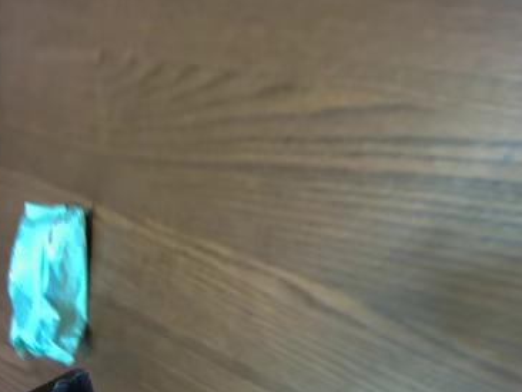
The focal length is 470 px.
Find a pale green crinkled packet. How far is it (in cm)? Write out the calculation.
Position in the image: (50, 277)
Edges: (45, 356), (51, 206)
Size in pixels = √((51 − 45)² + (356 − 206)²) = 150 px
Physical size ≈ 12.3 cm
Distance from the camera = focal length × physical size / size in pixels = 470 × 12.3 / 150 = 38.5 cm
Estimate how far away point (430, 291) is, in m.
0.26
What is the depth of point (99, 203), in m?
0.38
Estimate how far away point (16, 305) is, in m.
0.37
